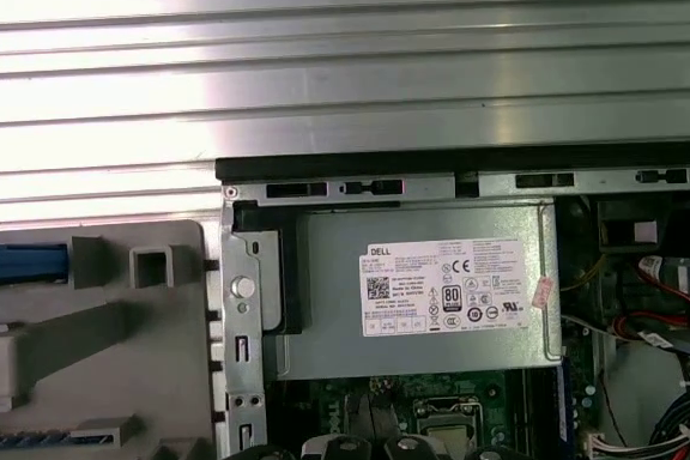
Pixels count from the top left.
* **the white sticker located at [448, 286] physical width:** 1.7 in
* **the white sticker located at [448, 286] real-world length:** 3.1 in
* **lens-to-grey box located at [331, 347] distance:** 8.6 in
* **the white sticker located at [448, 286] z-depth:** 8.6 in
